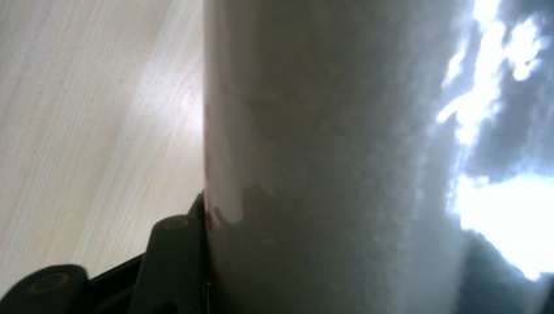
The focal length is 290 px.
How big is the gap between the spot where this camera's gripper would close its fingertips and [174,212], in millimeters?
280

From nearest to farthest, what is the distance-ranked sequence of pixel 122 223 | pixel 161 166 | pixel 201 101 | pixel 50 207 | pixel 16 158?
pixel 16 158 → pixel 50 207 → pixel 122 223 → pixel 161 166 → pixel 201 101

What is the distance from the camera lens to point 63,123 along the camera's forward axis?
16.5cm

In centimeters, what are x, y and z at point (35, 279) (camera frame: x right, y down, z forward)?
(-4.7, 2.4, 5.5)

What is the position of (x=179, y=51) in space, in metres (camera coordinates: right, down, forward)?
(-0.084, -0.092, 0.246)

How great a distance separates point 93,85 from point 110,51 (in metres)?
0.024

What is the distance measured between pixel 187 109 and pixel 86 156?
0.120 meters

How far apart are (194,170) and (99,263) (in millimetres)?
146

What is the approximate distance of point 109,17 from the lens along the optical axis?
169mm

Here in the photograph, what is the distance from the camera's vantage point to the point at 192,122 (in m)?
0.313

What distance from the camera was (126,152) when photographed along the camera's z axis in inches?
8.91

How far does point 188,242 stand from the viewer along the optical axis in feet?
0.221

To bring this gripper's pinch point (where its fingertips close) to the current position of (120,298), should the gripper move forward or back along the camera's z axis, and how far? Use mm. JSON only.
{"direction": "back", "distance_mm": 52}

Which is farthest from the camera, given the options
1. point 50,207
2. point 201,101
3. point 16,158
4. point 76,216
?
point 201,101

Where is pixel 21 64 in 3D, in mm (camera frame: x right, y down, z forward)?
(-121, -44, 134)

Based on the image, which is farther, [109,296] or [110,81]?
[110,81]

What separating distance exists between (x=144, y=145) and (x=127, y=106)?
0.045 metres

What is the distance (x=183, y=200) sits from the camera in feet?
1.192

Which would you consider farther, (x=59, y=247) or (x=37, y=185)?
(x=59, y=247)

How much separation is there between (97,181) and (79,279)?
0.176 metres

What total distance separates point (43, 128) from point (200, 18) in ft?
0.532

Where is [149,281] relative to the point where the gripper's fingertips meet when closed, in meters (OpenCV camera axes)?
(-0.033, 0.018, -0.058)

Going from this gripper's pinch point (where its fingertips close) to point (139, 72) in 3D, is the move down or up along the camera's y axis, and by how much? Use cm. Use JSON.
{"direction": "up", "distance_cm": 6.9}

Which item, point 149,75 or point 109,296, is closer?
point 109,296

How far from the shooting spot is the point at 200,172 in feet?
1.255

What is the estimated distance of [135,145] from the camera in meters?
0.234

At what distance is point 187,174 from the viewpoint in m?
0.347
